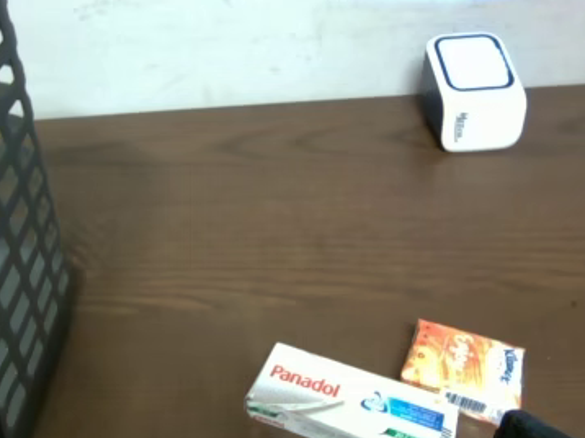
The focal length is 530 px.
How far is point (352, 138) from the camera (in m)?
0.605
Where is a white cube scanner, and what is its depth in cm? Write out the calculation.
Position in the image: (469, 89)
Edge pixels: (472, 33), (472, 151)
Apparent span = 151 - 33 = 118 px
Real span ≈ 13.1 cm
Depth = focal length × real span / apparent span = 530 × 13.1 / 118 = 58.8 cm
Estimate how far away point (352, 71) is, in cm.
64.9
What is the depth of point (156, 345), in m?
0.410
